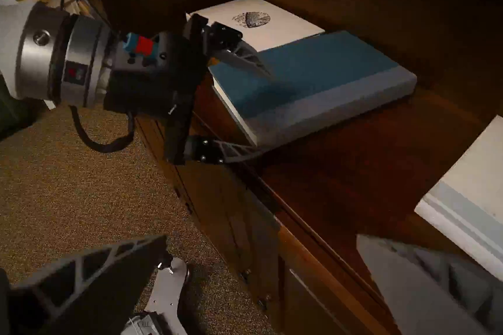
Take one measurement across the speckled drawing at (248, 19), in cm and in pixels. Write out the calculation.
Actual span ≈ 6.9 cm
Edges: (233, 19), (270, 19)
Span in the image = 270 - 233 = 37 px
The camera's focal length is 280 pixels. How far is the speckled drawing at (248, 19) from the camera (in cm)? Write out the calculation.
Distance from the camera = focal length × actual span / span in the image = 280 × 6.9 / 37 = 52.2 cm
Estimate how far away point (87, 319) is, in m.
0.065
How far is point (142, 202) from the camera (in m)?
1.227
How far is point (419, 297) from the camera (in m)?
0.073
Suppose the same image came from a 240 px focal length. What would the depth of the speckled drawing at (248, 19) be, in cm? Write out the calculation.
Distance from the camera = focal length × actual span / span in the image = 240 × 6.9 / 37 = 44.8 cm
